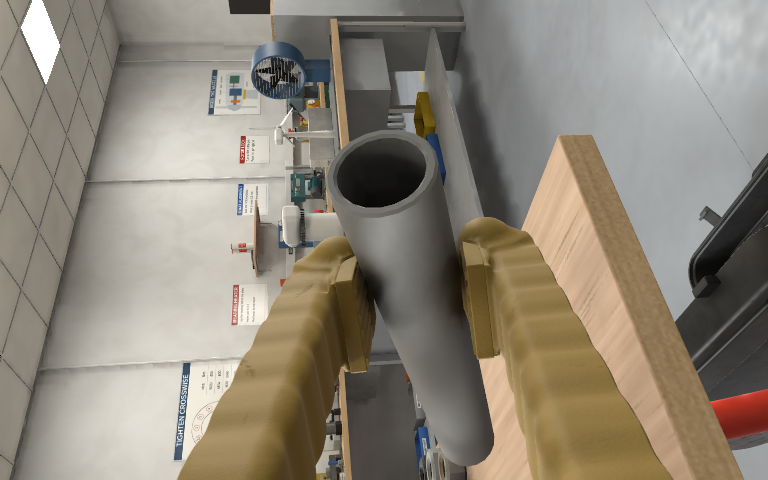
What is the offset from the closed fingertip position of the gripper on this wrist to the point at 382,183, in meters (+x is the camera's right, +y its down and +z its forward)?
(-0.012, -0.035, -0.026)

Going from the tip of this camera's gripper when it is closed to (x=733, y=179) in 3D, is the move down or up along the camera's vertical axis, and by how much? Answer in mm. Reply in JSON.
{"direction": "up", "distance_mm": 164}

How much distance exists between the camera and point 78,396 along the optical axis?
203.28 inches

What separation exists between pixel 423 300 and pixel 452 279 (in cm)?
1.3

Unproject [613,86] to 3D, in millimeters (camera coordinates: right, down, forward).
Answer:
(771, -515, 2098)

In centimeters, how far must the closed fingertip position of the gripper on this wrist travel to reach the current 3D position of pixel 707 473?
23.2

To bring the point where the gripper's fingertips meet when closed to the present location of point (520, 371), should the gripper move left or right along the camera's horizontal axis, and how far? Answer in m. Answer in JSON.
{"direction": "right", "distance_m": 0.019}

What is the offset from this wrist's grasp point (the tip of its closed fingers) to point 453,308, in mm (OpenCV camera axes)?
(13, 8, -6)

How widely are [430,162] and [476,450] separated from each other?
0.739 ft

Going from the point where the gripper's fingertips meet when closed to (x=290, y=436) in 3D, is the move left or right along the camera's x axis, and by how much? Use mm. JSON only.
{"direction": "left", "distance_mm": 31}

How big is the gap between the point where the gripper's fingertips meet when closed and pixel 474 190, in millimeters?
2897

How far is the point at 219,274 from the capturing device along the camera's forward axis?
5.996 meters

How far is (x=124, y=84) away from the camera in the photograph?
24.849 ft

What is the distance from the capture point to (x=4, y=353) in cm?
470.1

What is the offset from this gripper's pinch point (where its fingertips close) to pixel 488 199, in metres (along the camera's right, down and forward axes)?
(0.589, -0.249, 3.362)

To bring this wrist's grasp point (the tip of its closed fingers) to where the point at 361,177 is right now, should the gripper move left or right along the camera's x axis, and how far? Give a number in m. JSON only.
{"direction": "left", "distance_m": 0.019}

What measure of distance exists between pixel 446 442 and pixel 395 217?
0.676 ft

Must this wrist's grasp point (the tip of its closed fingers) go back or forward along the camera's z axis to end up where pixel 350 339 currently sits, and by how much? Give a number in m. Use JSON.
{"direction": "back", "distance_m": 0.031}

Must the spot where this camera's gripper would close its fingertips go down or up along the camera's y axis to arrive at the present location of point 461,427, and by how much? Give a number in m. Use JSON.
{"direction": "down", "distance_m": 0.078}

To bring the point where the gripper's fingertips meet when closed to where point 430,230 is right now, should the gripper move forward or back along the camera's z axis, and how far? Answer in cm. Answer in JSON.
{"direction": "back", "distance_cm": 4.6}
